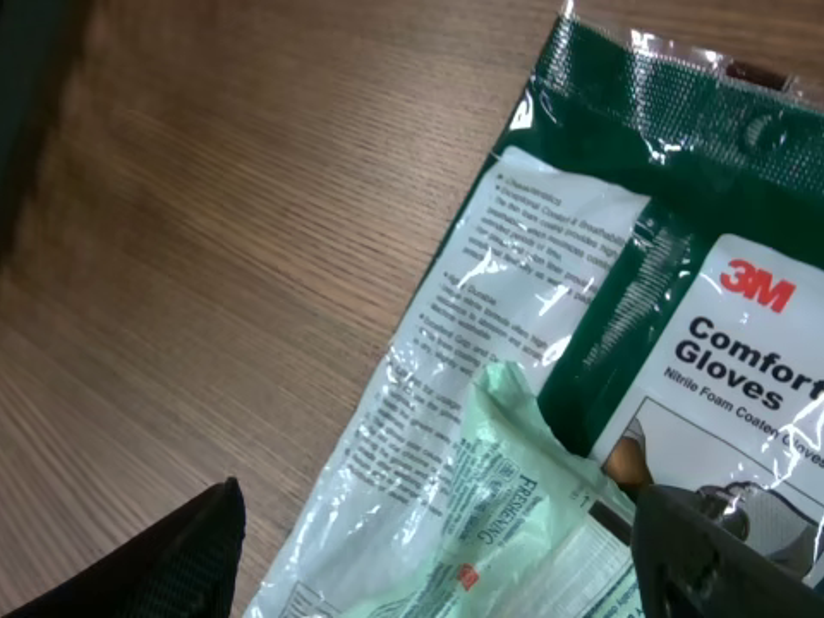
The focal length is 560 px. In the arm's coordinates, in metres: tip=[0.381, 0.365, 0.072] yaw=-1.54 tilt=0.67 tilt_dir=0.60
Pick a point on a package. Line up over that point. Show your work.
Package: at (714, 254)
Spot straight below the gripper: (502, 476)
Error right in the picture ≈ 0.049 m
Error up in the picture ≈ 0.055 m
Picture right, in the arm's axes = (cos(yaw), sin(yaw)) = (cos(-1.54), sin(-1.54)) = (0.031, -1.000)
Picture up, in the arm's axes = (-sin(yaw), cos(yaw)) = (1.000, 0.031)
Move = error right × picture right + error up × picture up = 0.049 × (0.031, -1.000) + 0.055 × (1.000, 0.031) = (0.057, -0.047) m
New position = tip + move = (0.381, 0.365) + (0.057, -0.047) = (0.438, 0.318) m
Distance to move = √(0.057² + (-0.047)²) = 0.074 m
Lined up before the move (within 0.02 m)? 0.074 ≥ 0.02, so no
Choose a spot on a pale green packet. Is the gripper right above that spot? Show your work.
Pale green packet: at (529, 560)
Spot straight below the gripper: (502, 476)
Error right in the picture ≈ 0.006 m
Error up in the picture ≈ -0.017 m
Picture right, in the arm's axes = (cos(yaw), sin(yaw)) = (cos(-1.54), sin(-1.54)) = (0.031, -1.000)
Picture up, in the arm's axes = (-sin(yaw), cos(yaw)) = (1.000, 0.031)
Move = error right × picture right + error up × picture up = 0.006 × (0.031, -1.000) + (-0.017) × (1.000, 0.031) = (-0.017, -0.007) m
New position = tip + move = (0.381, 0.365) + (-0.017, -0.007) = (0.364, 0.358) m
Distance to move = √((-0.017)² + (-0.007)²) = 0.018 m
Lined up (within 0.02 m)? 0.018 < 0.02, so yes
